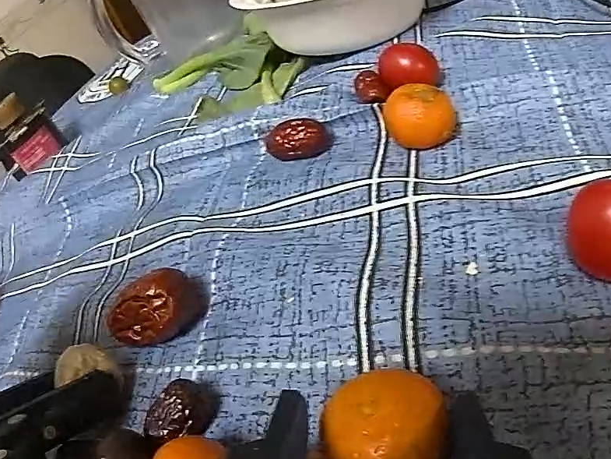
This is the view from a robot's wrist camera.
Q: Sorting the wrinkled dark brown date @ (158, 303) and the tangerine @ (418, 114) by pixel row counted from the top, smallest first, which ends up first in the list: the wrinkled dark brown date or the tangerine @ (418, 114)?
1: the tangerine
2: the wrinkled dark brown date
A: 1
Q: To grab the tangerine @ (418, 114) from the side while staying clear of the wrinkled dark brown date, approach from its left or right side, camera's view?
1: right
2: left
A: 1
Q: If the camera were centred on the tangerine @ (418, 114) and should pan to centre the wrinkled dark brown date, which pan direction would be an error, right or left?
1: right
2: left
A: 1
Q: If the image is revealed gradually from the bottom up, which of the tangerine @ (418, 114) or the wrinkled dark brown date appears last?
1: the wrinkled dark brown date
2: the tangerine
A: 2
